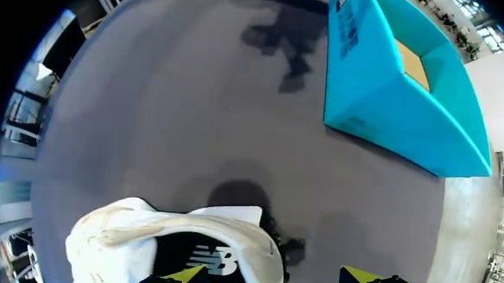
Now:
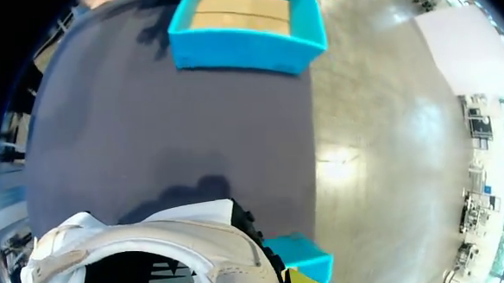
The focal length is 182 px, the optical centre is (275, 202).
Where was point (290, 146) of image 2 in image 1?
[418, 270]
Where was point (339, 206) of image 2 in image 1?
hidden
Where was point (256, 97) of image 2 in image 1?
[411, 211]
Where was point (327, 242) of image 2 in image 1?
out of view
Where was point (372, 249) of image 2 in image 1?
out of view
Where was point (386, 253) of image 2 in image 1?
out of view
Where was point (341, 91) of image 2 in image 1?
hidden
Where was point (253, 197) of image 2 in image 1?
out of view
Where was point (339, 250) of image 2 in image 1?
out of view
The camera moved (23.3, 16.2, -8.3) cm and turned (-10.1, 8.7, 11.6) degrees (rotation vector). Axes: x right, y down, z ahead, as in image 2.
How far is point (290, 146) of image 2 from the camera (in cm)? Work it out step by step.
In image 1: (418, 270)
Lens distortion: too large to triangulate
Depth ≈ 41.1 cm
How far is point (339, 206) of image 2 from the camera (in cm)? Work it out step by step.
In image 1: hidden, so can't triangulate
Depth ≈ 149.0 cm
